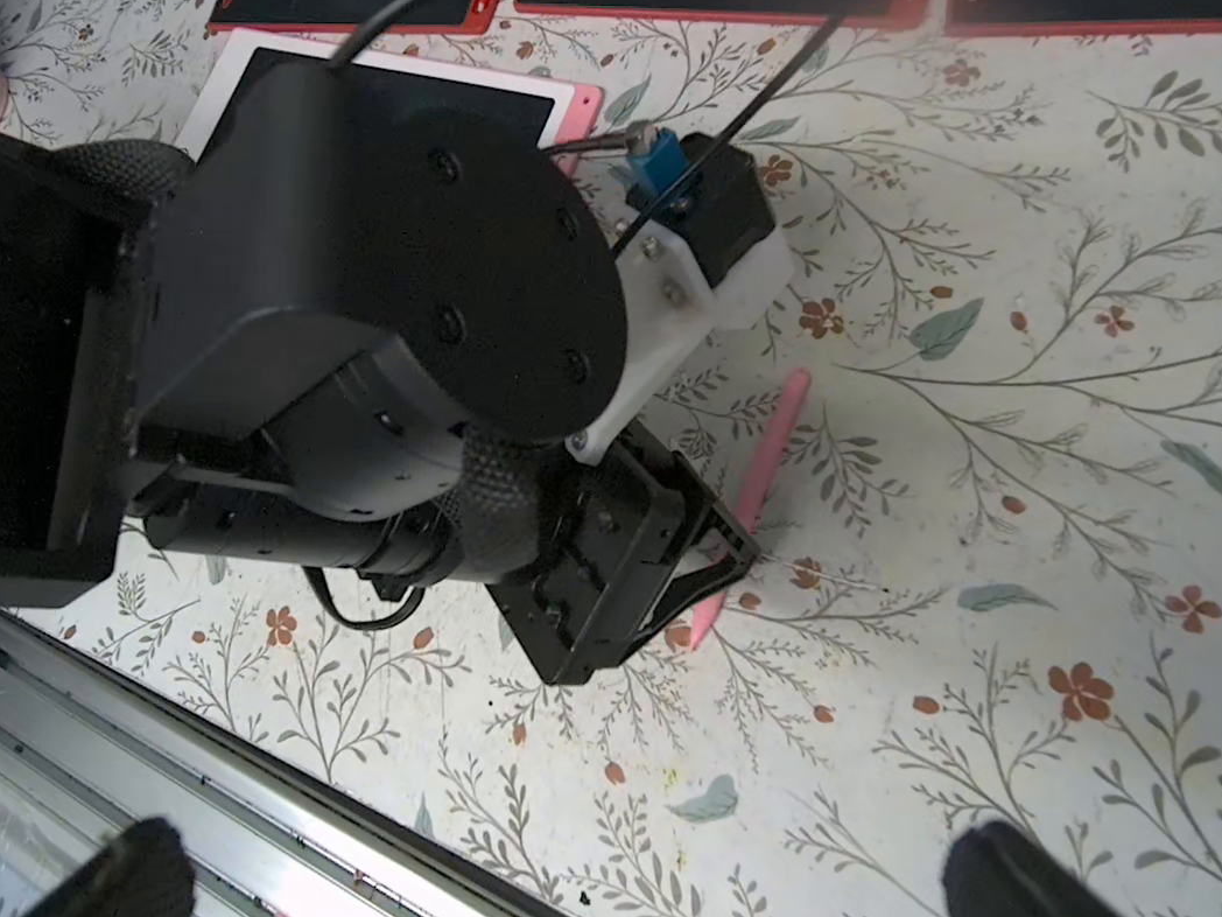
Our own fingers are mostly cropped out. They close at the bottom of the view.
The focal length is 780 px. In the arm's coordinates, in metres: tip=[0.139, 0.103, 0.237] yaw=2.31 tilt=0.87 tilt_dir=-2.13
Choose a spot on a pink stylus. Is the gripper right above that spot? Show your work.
Pink stylus: pixel (796, 382)
Spot straight below the gripper: (772, 783)
Error right in the image ≈ 0.023 m
Error up in the image ≈ 0.148 m
Image right, in the arm's axes = (cos(yaw), sin(yaw)) = (cos(2.31), sin(2.31)) = (-0.674, 0.739)
Image up, in the arm's axes = (-sin(yaw), cos(yaw)) = (-0.739, -0.674)
Move = error right × image right + error up × image up = 0.023 × (-0.674, 0.739) + 0.148 × (-0.739, -0.674) = (-0.125, -0.083) m
Goal = tip + move = (0.139, 0.103) + (-0.125, -0.083) = (0.014, 0.020) m
Length of the move = √((-0.125)² + (-0.083)²) = 0.150 m
Lined up (within 0.02 m)? 0.150 ≥ 0.02, so no
